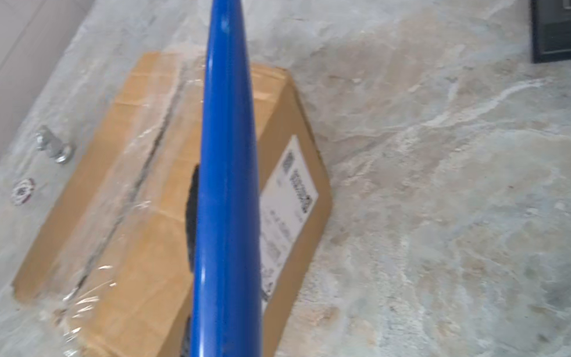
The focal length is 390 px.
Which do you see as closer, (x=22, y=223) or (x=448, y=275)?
(x=448, y=275)

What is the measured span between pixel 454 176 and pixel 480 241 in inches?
2.11

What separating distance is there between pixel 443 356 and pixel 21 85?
0.728 meters

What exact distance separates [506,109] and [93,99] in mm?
501

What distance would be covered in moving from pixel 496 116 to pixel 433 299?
153 millimetres

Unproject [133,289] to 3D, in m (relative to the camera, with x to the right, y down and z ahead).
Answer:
(-0.082, 0.055, 0.194)

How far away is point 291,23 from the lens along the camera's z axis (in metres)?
0.487

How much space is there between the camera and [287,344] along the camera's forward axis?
317 mm

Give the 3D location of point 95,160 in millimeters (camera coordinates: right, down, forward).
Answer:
(-131, -11, 250)

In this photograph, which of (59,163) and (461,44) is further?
(59,163)

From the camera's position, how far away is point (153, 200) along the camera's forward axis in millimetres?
219

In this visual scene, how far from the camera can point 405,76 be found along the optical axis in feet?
1.326

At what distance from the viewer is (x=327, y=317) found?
1.049ft

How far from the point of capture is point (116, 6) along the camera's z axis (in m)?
0.642

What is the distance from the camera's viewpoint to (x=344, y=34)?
1.486 ft

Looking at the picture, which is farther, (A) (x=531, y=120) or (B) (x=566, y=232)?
(A) (x=531, y=120)

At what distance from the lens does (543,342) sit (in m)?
0.279
